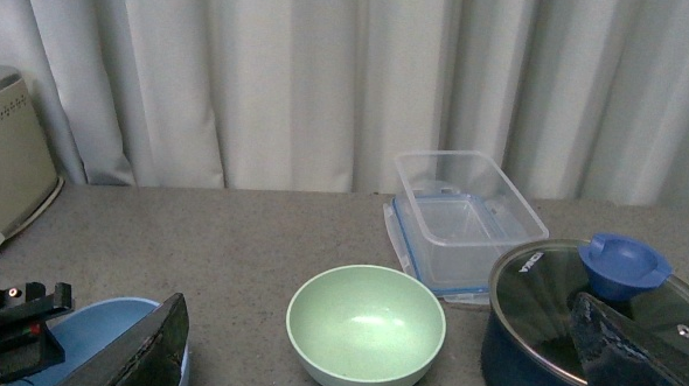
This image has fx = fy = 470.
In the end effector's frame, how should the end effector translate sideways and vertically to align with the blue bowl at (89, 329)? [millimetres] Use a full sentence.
The gripper should go 218 mm to the left and 226 mm down.
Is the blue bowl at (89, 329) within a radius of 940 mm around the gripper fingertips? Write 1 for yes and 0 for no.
1
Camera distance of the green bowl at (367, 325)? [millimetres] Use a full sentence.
The camera's distance to the green bowl at (367, 325) comes out to 450 mm.
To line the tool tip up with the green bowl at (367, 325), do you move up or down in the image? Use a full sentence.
In the wrist camera frame, the gripper points at the green bowl at (367, 325) by going down.
